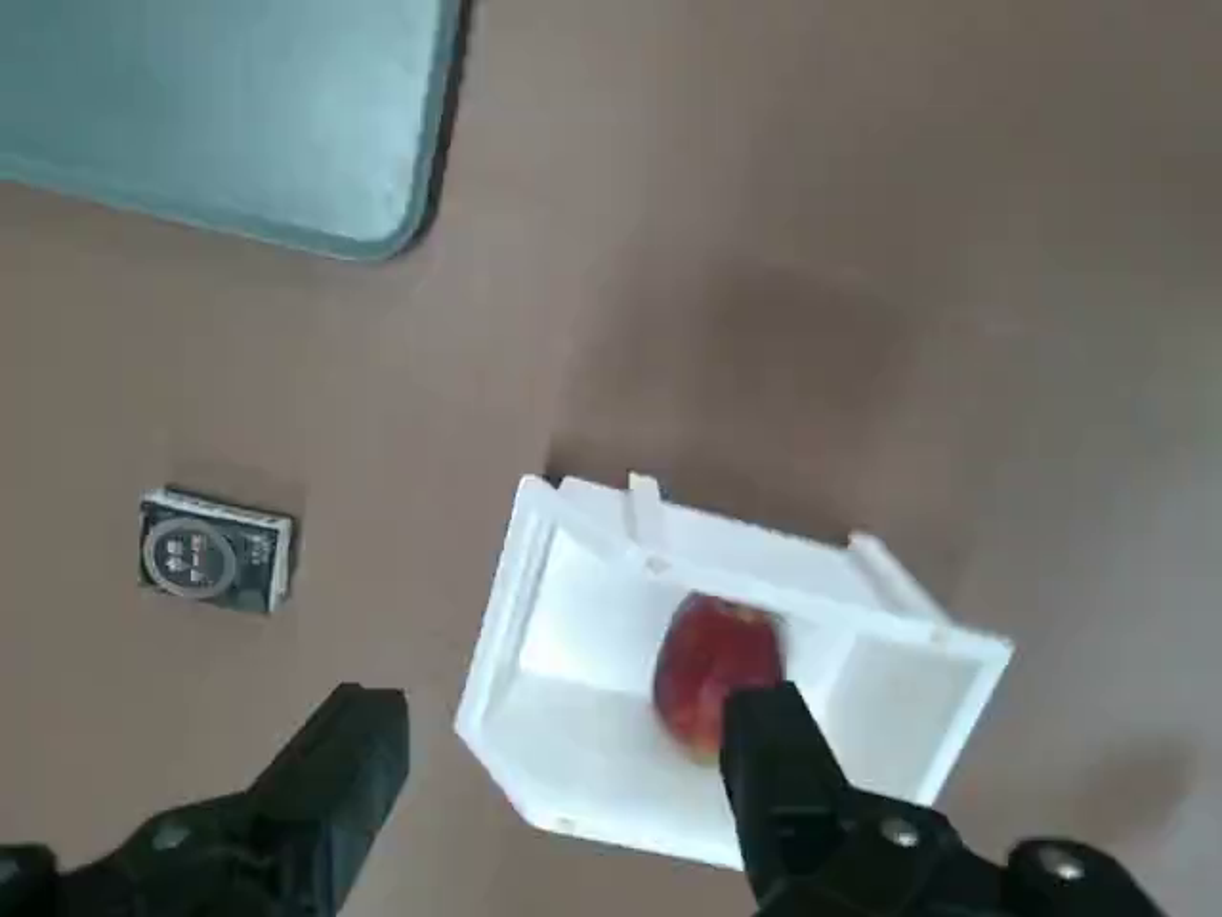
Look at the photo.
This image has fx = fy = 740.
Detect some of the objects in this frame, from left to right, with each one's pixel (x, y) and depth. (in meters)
- small black box: [199, 549], 0.397 m
- teal tray: [312, 125], 0.357 m
- white plastic bin: [589, 585], 0.436 m
- red apple: [713, 646], 0.398 m

